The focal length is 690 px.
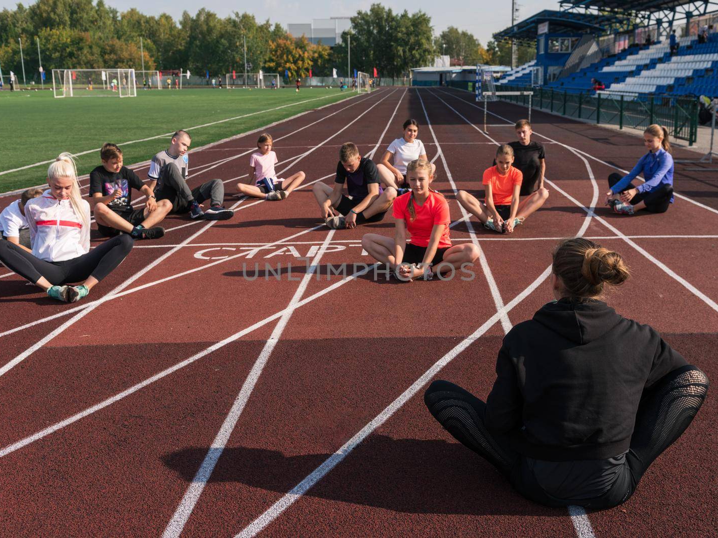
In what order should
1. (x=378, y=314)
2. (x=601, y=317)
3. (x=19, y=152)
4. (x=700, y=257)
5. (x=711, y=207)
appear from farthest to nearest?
(x=19, y=152) > (x=711, y=207) > (x=700, y=257) > (x=378, y=314) > (x=601, y=317)

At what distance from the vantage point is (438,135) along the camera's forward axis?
25758 millimetres

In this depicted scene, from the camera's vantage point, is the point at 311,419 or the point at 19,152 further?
the point at 19,152

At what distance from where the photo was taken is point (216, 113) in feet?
123

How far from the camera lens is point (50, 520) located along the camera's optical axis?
12.1ft

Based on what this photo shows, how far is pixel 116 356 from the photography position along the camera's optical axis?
5834 mm

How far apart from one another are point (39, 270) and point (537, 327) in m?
5.72

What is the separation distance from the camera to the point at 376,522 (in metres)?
3.63

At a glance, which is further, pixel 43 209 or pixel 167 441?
pixel 43 209

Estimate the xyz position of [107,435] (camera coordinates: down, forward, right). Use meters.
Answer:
(1.09, 4.55, -1.65)

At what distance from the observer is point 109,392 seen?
5.17 meters

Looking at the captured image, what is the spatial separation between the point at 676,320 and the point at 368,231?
474 cm

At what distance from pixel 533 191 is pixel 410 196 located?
5042 mm

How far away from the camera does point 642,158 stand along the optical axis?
437 inches

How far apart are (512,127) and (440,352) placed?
2558cm

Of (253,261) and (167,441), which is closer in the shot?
(167,441)

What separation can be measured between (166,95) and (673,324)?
66.7 meters

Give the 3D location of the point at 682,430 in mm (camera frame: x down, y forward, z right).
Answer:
(880, 3775, 1760)

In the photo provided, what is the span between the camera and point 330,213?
10593 millimetres

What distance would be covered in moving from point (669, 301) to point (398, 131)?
2228cm

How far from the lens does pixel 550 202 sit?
12.3 meters

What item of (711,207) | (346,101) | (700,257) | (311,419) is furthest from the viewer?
(346,101)

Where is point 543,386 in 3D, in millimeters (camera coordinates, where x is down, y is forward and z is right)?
(565, 3348, 891)
